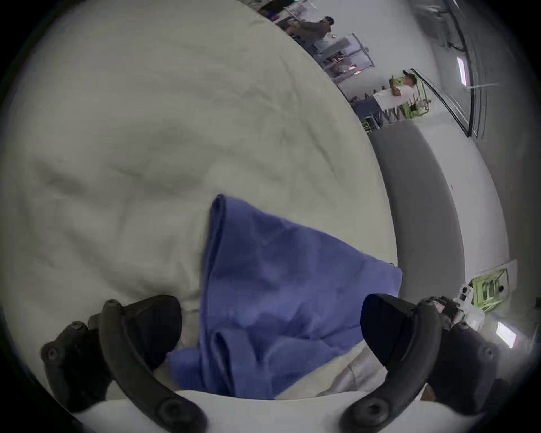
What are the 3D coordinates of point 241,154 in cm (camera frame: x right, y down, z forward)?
(-2.3, -5.0, 12.1)

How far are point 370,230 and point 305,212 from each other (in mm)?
300

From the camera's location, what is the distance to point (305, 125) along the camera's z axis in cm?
22.1

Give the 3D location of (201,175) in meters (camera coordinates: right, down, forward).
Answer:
(-0.046, -0.027, 0.097)

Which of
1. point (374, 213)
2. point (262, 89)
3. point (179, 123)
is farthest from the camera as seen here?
point (374, 213)

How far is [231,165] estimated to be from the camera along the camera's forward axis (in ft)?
0.366

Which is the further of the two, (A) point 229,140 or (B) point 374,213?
(B) point 374,213

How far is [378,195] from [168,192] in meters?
0.759

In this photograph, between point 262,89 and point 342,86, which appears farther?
point 342,86

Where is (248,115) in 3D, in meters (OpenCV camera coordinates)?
(-0.021, -0.099, 0.136)

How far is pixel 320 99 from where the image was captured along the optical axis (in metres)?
0.340

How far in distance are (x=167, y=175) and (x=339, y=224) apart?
0.718 feet

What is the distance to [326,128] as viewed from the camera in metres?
0.290

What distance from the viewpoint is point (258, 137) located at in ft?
0.454

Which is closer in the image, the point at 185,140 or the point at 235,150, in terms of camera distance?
the point at 185,140

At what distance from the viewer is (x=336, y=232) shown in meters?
0.208

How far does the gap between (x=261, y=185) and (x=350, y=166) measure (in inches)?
12.23

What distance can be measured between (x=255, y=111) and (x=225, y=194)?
4.06 inches

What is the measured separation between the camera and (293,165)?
0.168 m

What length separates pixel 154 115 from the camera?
0.076 meters

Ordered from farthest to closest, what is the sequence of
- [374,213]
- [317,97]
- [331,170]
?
[374,213] > [317,97] > [331,170]

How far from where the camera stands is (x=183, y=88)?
0.090m

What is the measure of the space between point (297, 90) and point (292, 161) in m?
0.196
